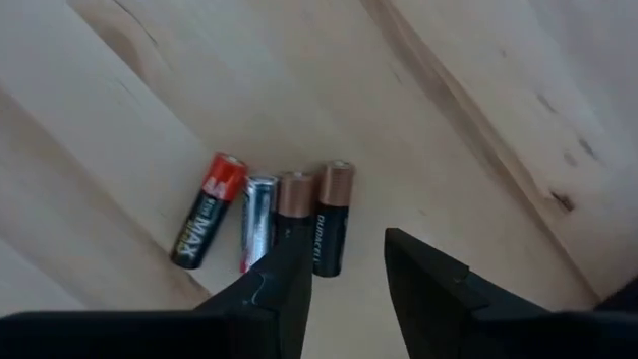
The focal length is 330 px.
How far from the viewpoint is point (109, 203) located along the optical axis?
139 mm

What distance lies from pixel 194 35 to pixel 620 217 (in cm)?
20.2

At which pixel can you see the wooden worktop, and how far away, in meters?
[479,88], 0.136 meters

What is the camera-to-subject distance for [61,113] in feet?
0.428

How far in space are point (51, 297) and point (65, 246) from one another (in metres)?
0.027

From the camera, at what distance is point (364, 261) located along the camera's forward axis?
0.150 m

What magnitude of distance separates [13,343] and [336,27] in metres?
0.127

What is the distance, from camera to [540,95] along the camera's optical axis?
0.450 feet

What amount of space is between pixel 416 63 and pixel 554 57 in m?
0.057

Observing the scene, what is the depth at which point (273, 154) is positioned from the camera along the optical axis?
138 mm

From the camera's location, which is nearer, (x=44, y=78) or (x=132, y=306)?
(x=44, y=78)

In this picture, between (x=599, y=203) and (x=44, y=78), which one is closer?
(x=44, y=78)

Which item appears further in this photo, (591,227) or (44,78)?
(591,227)

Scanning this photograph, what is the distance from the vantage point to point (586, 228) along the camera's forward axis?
0.498 ft

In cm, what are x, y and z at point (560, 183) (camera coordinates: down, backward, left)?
(0.2, -14.6, -10.8)

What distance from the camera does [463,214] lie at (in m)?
0.147

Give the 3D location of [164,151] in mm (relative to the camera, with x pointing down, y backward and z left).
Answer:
(-12, -135, 64)

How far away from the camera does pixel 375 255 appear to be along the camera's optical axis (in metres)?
0.150

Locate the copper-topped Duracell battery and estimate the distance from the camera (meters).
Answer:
(329, 232), 0.135 meters
